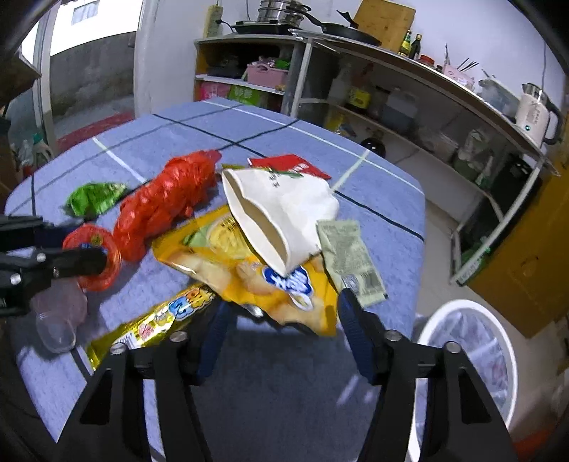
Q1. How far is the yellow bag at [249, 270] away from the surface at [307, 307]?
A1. 0.044m

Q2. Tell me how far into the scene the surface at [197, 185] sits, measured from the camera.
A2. 0.178m

